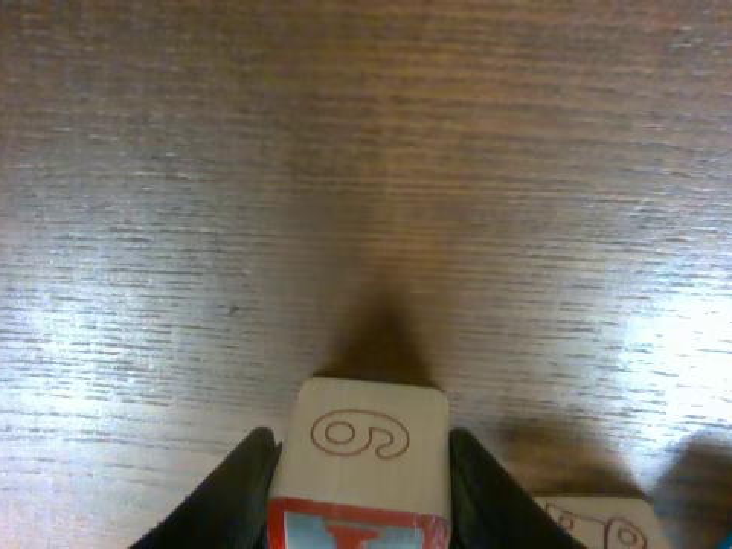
does the camera sit more than 15 centimetres from the surface at (729, 128)
Yes or no?
=> no
How far is the surface at (78, 282) from me, looking through this camera, in centimetres? Just the number.
=> 10.0
In this picture, how far from the camera is the surface at (645, 403), in centimetres? Just the number.
=> 9.7
I'd like the distance from the camera to the surface at (706, 263). (Unit: centimetres) Just the number.
=> 8.3
Depth reading at the surface at (241, 134), in centimetres? Just the number.
=> 8.3
Could you check if the surface at (95, 519) is closer to the camera than 30 centimetres? Yes or no?
=> yes
